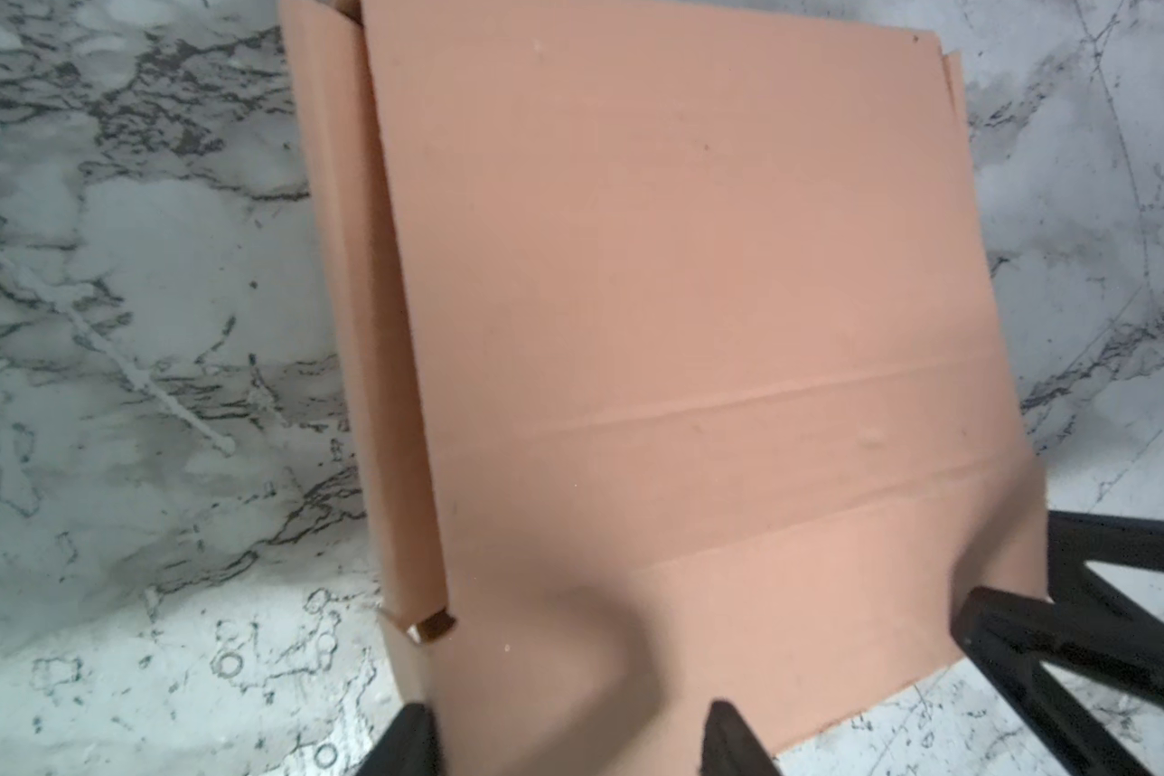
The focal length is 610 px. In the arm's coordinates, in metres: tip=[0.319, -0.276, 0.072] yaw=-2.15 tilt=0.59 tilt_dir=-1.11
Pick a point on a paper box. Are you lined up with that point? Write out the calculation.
Paper box: pixel (699, 473)
Where the gripper would land: (556, 734)
Error right in the picture ≈ 0.029 m
Error up in the picture ≈ 0.038 m
Picture right, in the arm's axes = (cos(yaw), sin(yaw)) = (cos(-2.15), sin(-2.15)) = (-0.547, -0.837)
Picture up, in the arm's axes = (-sin(yaw), cos(yaw)) = (0.837, -0.547)
Move = error right * picture right + error up * picture up = 0.029 * (-0.547, -0.837) + 0.038 * (0.837, -0.547) = (0.016, -0.045) m
Goal = tip + move = (0.319, -0.276) + (0.016, -0.045) = (0.335, -0.321) m
Distance to move = sqrt(0.016^2 + (-0.045)^2) = 0.048 m
Lined up (within 0.02 m)? 0.048 >= 0.02, so no
